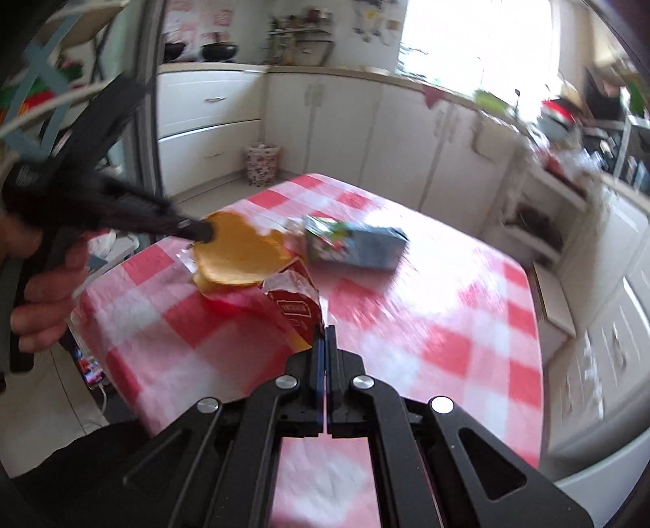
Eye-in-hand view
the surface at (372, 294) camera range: 27.7 centimetres
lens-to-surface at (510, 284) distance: 33.7 centimetres
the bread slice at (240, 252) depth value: 20.9 centimetres
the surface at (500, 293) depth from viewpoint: 31.3 centimetres
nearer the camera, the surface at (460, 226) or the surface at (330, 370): the surface at (330, 370)
